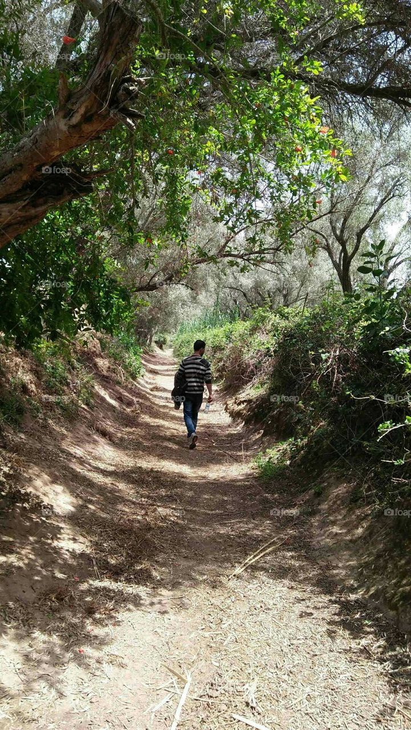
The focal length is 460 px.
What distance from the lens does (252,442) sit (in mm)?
8953

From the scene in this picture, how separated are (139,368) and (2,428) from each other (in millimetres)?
12840

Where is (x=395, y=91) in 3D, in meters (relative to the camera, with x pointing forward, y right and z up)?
(6.44, 2.66, 3.84)

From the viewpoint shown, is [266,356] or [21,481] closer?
[21,481]

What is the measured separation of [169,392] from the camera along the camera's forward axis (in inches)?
717

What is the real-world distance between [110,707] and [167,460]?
221 inches

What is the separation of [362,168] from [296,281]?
14.8 metres

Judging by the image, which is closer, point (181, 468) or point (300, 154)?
point (300, 154)

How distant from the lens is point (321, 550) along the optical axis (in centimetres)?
453

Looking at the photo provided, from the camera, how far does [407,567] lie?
3.48 metres

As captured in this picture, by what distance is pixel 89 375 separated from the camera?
10.3 meters

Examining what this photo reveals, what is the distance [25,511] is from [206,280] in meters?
21.0

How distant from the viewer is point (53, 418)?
7141mm

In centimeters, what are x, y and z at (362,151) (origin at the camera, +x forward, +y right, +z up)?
(1297, 443, 601)

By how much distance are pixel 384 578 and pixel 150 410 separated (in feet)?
32.7

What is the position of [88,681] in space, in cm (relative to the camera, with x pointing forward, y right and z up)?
(265, -68, -182)

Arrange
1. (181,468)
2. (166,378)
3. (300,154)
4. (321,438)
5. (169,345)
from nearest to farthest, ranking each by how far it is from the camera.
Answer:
(300,154), (321,438), (181,468), (166,378), (169,345)

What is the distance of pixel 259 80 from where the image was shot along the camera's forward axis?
401 cm

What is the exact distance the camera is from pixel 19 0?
4.25 meters

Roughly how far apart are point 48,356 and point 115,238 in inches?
136

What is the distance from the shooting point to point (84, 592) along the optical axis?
3.54m

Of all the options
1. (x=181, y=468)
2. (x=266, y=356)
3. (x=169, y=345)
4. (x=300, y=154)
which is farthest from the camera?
(x=169, y=345)
